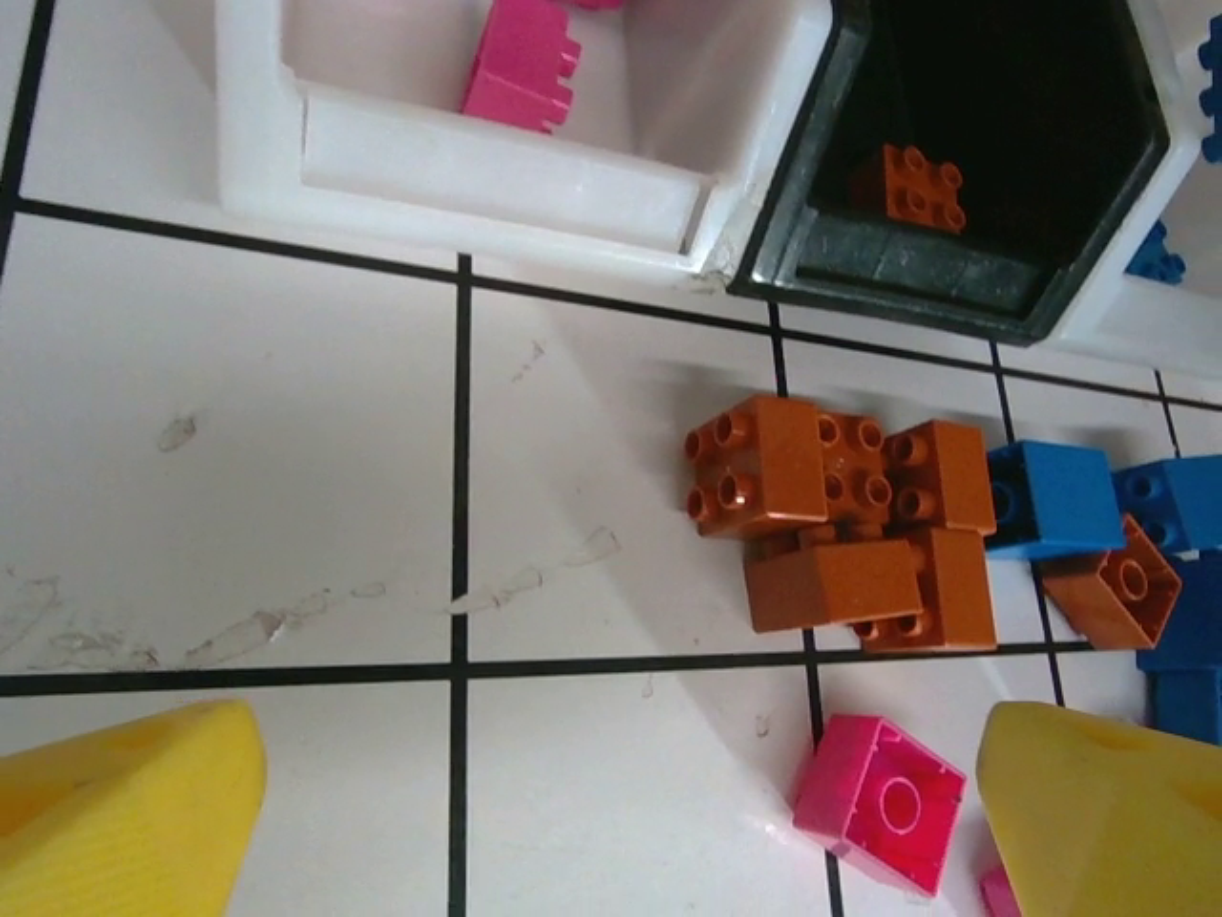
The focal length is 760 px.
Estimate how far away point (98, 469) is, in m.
0.155
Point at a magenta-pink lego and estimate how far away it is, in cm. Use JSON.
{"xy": [881, 797], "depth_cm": 18.3}
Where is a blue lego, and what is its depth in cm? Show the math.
Location: (1173, 497)
Endpoints: (1167, 461), (1175, 551)
Apparent size = sqrt((1175 - 1167)^2 + (551 - 461)^2) = 90 px
Actual size ≈ 3.0 cm
Distance from the camera = focal length * actual size / apparent size = 760 * 3.0 / 90 = 25.3 cm
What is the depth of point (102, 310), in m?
0.163
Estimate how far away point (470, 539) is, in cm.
18.3
